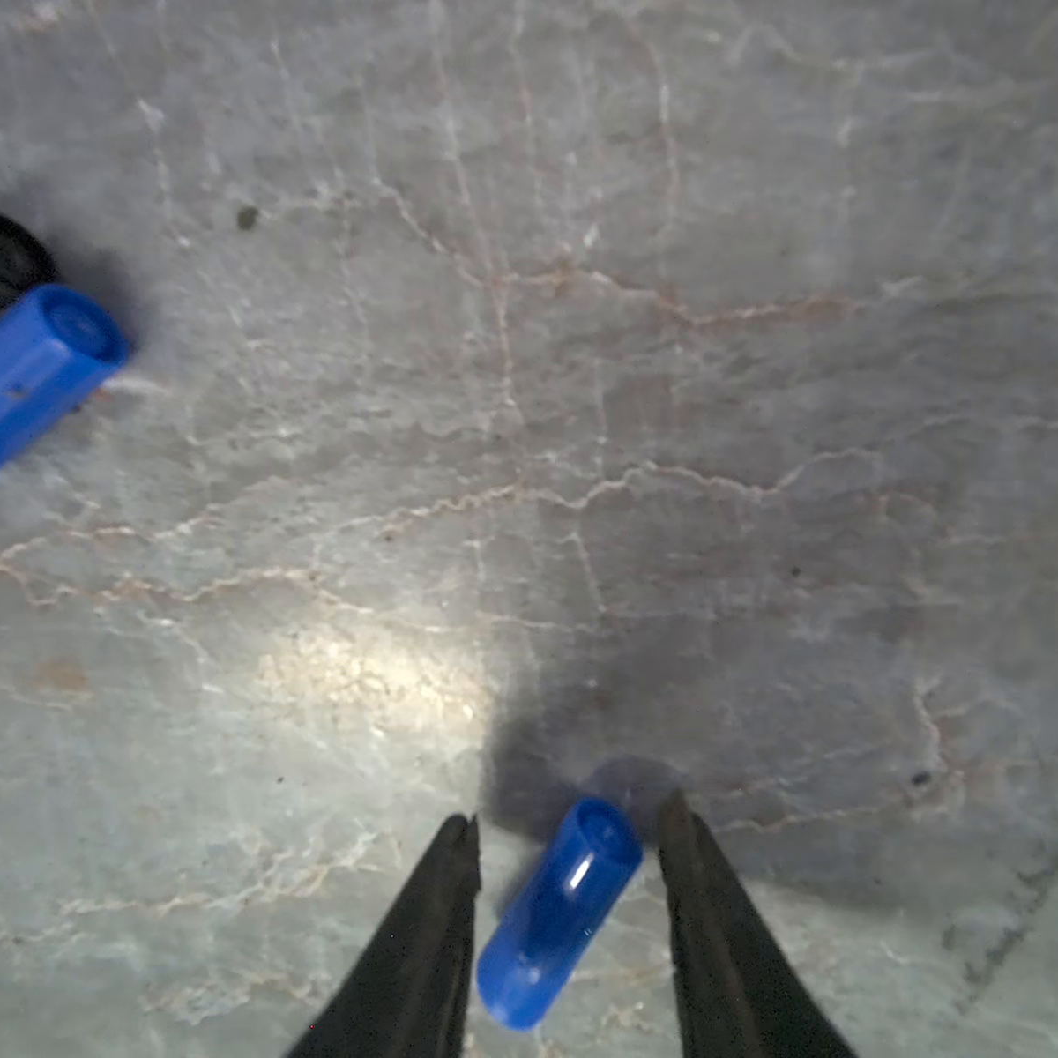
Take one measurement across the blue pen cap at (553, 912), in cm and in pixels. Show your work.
Actual size ≈ 1.3 cm
Edges: (519, 890), (593, 937)
Size in pixels = √((593 - 519)² + (937 - 890)²) = 88 px
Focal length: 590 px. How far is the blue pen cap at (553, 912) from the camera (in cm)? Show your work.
Distance from the camera = focal length · actual size / size in pixels = 590 · 1.3 / 88 = 8.7 cm
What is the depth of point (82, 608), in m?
0.105
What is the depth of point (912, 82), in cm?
7.3
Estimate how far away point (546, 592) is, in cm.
9.3
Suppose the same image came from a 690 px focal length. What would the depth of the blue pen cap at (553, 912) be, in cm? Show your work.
Distance from the camera = focal length · actual size / size in pixels = 690 · 1.3 / 88 = 10.2 cm
